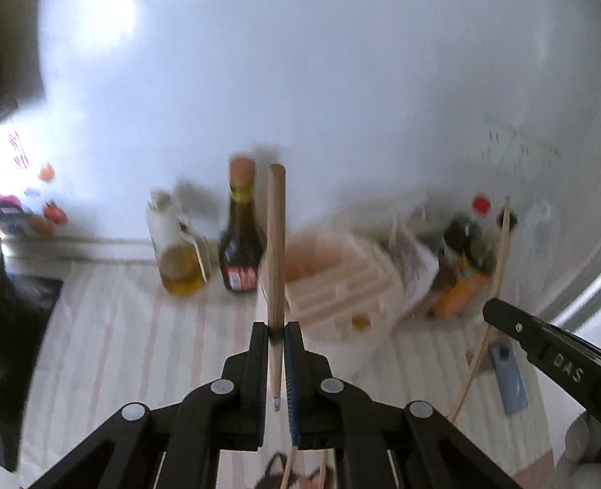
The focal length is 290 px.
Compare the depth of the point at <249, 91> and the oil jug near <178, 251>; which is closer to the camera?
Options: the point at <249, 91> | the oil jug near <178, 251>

the point at <249, 91>

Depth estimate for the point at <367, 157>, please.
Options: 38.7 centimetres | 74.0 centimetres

38.7 centimetres

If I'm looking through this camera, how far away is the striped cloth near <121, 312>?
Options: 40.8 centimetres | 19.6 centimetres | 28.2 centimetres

40.8 centimetres

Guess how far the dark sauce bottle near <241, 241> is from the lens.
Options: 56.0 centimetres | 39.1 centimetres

39.1 centimetres

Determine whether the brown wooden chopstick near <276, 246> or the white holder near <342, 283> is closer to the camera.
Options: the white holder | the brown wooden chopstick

the brown wooden chopstick

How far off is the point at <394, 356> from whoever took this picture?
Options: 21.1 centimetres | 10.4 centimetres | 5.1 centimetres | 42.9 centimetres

42.9 centimetres

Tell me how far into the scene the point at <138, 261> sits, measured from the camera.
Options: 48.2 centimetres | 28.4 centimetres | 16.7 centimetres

48.2 centimetres

